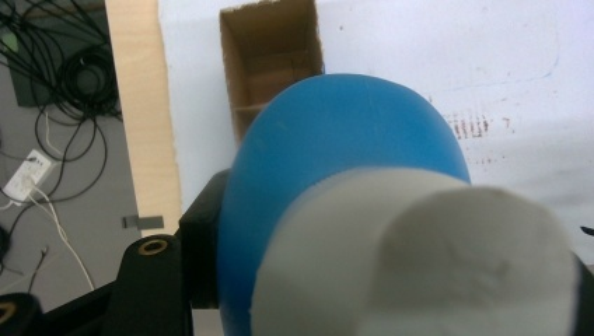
Where along the depth axis is the empty box at 271,63, counting from the camera, in cm? Just the number.

46.2

What's the length of the vector from pixel 568,144 to the empty box at 271,63, in cm? Just the number.

47.7

Calculate the distance from pixel 13,210 to pixel 552,95. (in cm) Just the number.

167.8

Does pixel 142,185 lie farther from the camera than pixel 88,125? (Y/N)

N

What's the distance to pixel 31,192 from the camera position, in cm? Just the number.

116.2

Find the distance between pixel 142,185 and pixel 88,125. (in cm) Just the number.

84.2

Of pixel 552,95 and pixel 13,210, which sits deeper in the scene?

pixel 13,210

Less than 20 cm between the lens and pixel 269,53? (Y/N)

N

